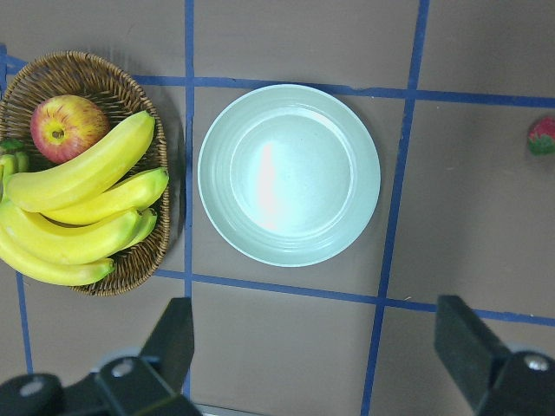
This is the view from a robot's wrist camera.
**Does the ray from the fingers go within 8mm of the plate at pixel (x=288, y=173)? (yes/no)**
No

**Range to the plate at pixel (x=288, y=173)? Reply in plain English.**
The plate at pixel (x=288, y=173) is at a depth of 448mm.

